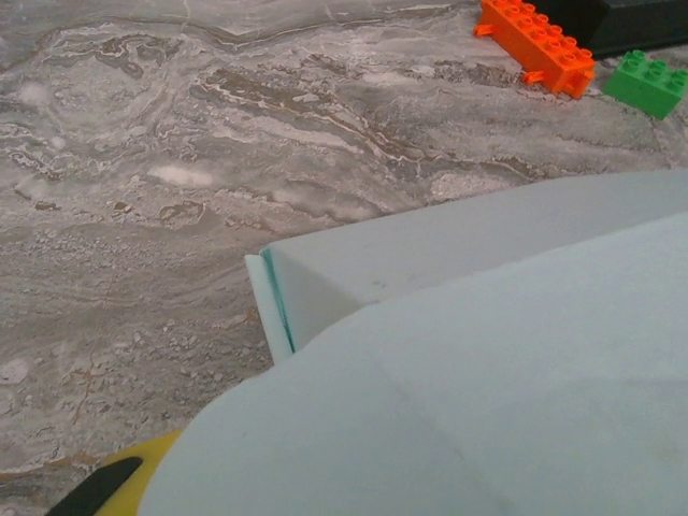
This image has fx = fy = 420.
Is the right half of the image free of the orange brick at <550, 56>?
No.
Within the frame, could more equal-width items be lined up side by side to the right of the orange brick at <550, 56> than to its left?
No.
